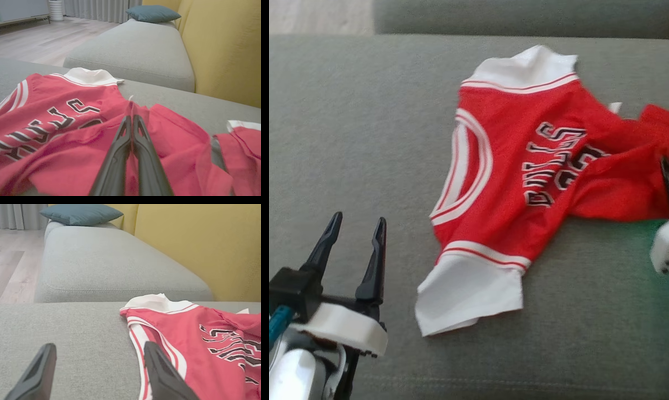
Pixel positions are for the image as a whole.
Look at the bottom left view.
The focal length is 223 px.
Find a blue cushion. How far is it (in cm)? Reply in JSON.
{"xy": [81, 212], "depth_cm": 157.1}
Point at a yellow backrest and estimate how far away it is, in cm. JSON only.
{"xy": [240, 225], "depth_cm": 64.4}
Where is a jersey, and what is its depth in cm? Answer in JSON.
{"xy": [217, 347], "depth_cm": 29.6}
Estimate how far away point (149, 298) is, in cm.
43.6
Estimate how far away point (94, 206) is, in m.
1.688
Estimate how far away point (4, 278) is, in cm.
156.0
